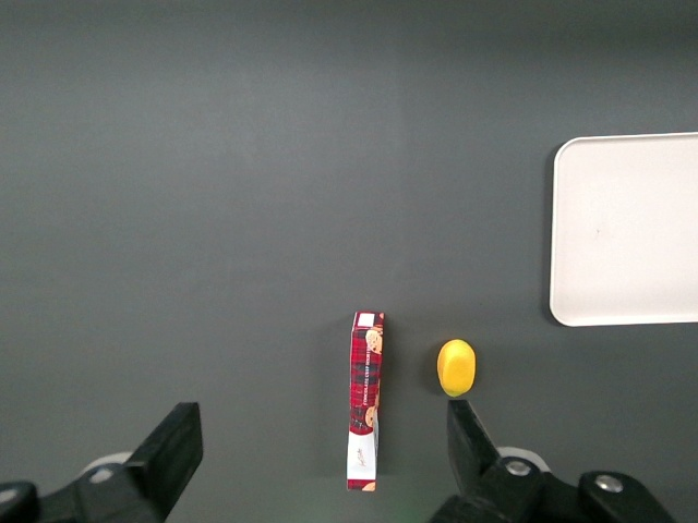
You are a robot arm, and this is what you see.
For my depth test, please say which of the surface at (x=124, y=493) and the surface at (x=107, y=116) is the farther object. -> the surface at (x=107, y=116)
